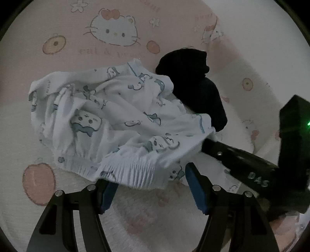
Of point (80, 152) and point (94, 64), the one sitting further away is point (94, 64).
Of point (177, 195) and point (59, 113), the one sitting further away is point (177, 195).
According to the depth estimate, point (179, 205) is 15.1 centimeters from the camera.
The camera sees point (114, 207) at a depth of 11.7 centimeters.
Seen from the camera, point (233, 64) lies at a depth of 39.6 centimeters.
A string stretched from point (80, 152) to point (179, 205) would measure 15.3 centimeters.
